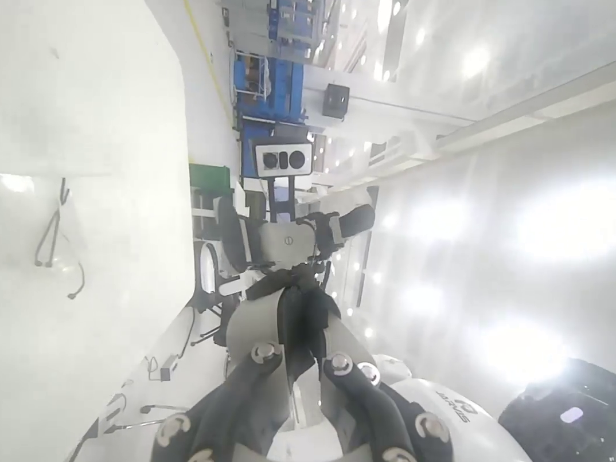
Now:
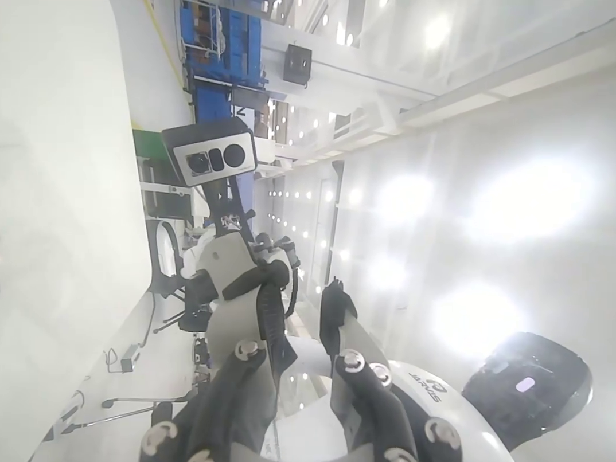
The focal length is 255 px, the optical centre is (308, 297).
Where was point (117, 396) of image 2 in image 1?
[154, 403]
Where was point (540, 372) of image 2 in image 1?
[590, 402]
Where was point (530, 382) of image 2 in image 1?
[578, 412]
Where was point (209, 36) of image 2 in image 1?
[257, 82]
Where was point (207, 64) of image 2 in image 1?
[254, 105]
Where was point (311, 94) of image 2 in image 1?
[348, 126]
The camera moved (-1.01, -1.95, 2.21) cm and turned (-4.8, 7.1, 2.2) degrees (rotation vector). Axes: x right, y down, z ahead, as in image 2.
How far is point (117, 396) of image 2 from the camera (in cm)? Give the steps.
In image 1: (154, 403)
Lens distortion: small
With the camera's turn undone = (154, 403) rotated by (4.8, -7.1, -2.2) degrees = (118, 393)
Disparity in y = 393 - 396 = -3 px, too small to triangulate
Estimated depth ~ 194.6 cm
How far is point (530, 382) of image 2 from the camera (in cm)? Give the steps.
In image 1: (578, 412)
Lens distortion: small
With the camera's turn undone = (578, 412) rotated by (4.8, -7.1, -2.2) degrees = (515, 368)
Disparity in x = 515 - 530 = -15 px
Pixels from centre = 515 - 308 = 207 px
Depth = (focal length * move right - pixels from centre * move ahead) / disparity = (255 * (-1.01) - 207 * 2.21) / (-15) = (-257.55 - 457.47) / (-15) = -715.02 / (-15) = 47.7 cm
